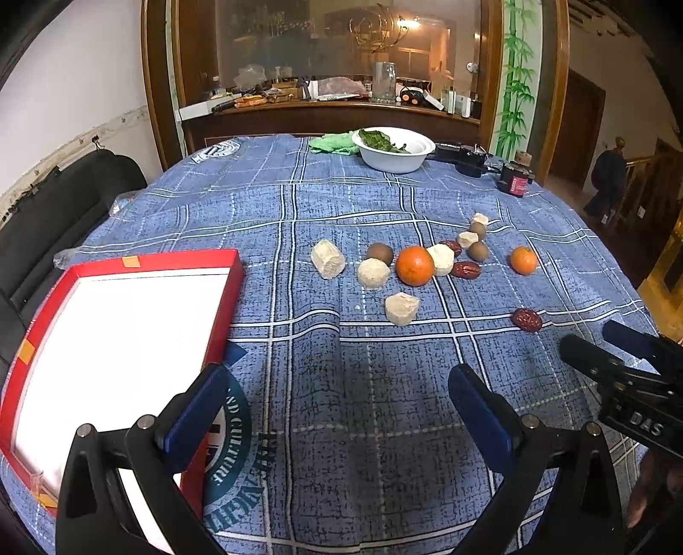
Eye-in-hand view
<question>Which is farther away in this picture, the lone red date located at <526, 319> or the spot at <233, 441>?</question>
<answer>the lone red date located at <526, 319></answer>
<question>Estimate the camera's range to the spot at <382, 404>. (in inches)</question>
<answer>around 5.8 inches</answer>
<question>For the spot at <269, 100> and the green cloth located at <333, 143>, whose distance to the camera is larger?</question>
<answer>the spot at <269, 100></answer>
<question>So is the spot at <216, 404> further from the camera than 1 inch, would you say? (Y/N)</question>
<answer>Y</answer>
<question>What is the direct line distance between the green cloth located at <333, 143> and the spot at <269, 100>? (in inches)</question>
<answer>around 19.4 inches</answer>
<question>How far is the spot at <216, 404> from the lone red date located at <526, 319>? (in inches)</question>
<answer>around 8.7 inches</answer>
